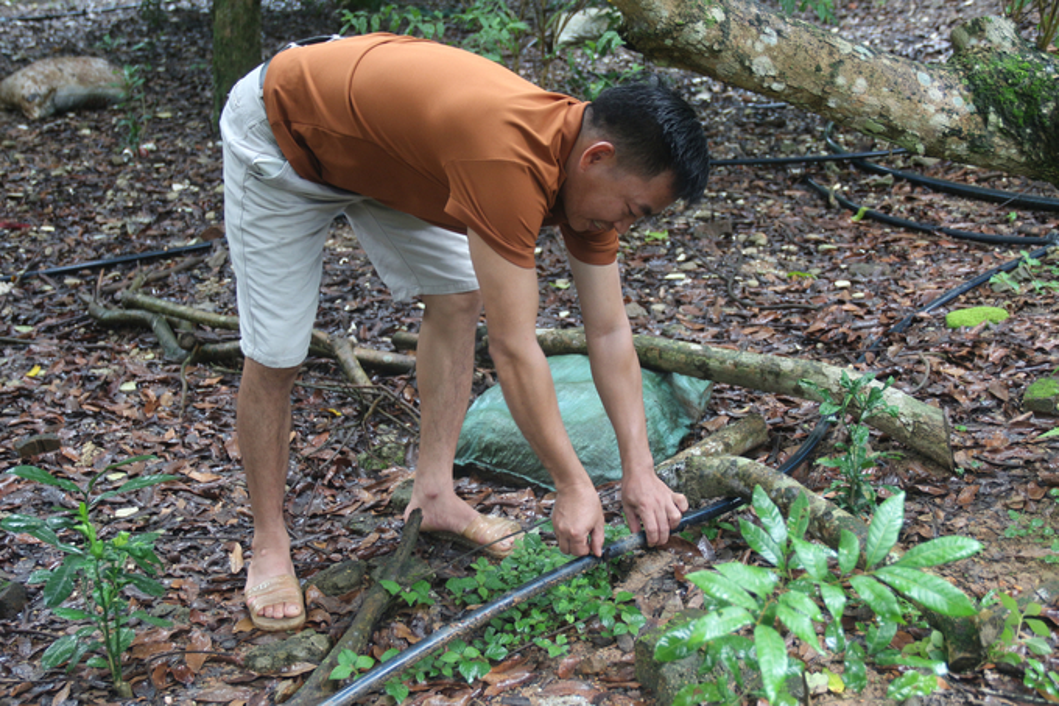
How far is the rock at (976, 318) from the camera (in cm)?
338.2
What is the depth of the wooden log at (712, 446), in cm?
269.3
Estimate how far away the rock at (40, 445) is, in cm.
319.9
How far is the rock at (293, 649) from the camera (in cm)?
217.8
